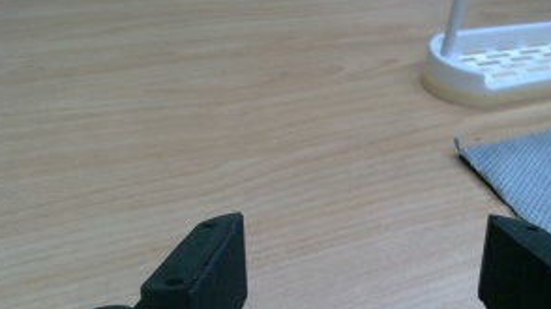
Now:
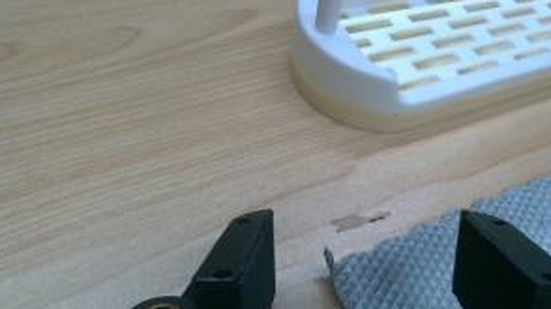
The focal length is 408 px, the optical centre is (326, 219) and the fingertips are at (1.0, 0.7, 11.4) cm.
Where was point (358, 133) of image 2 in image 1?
[463, 108]
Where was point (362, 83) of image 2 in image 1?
[466, 77]
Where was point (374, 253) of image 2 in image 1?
[477, 147]
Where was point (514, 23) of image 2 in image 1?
out of view
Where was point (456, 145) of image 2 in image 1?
[519, 114]
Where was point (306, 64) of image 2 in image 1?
[433, 73]
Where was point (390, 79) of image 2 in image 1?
[481, 74]
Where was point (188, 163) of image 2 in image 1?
[377, 115]
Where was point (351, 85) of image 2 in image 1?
[459, 79]
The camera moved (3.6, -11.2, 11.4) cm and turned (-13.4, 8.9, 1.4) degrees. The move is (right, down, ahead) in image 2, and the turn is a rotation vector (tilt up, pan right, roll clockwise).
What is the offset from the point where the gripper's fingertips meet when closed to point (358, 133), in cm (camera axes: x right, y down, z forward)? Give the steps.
Same point in image 1: (463, 108)
Lens distortion: small
Corrected for the turn = (463, 108) rotated by (13.4, -8.9, -1.4) degrees = (401, 1)
Shift in y = 1 - 133 = -132 px
Pixels from centre = 1 - 219 = -218 px
Depth = (focal length × move down - pixels from centre × move ahead) / shift = (408 × (-11.2) - (-218) × 11.4) / (-132) = (-4569.6 - (-2485.2)) / (-132) = -2084.4 / (-132) = 15.8 cm
Right of the camera = (x - centre x) × depth / focal length = (358 - 326) × 15.8 / 408 = 1.2 cm
Down from the camera = (y - centre y) × depth / focal length = (133 - 219) × 15.8 / 408 = -3.3 cm
Offset = (right, down, depth) - fingertips = (1.2, -3.3, 15.8) - (1.0, 0.7, 11.4) = (0.2, -4.0, 4.4) cm
Would closing now pinch that exact spot? no
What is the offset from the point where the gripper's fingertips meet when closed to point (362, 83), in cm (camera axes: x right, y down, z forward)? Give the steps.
Same point in image 1: (466, 77)
Lens distortion: small
Corrected for the turn = (466, 77) rotated by (13.4, -8.9, -1.4) degrees = (405, -36)
Shift in y = -36 - 83 = -119 px
Pixels from centre = -36 - 219 = -255 px
Depth = (focal length × move down - pixels from centre × move ahead) / shift = (408 × (-11.2) - (-255) × 11.4) / (-119) = (-4569.6 - (-2907)) / (-119) = -1662.6 / (-119) = 14.0 cm
Right of the camera = (x - centre x) × depth / focal length = (362 - 326) × 14.0 / 408 = 1.2 cm
Down from the camera = (y - centre y) × depth / focal length = (83 - 219) × 14.0 / 408 = -4.7 cm
Offset = (right, down, depth) - fingertips = (1.2, -4.7, 14.0) - (1.0, 0.7, 11.4) = (0.2, -5.4, 2.6) cm
Would closing now pinch that exact spot? no
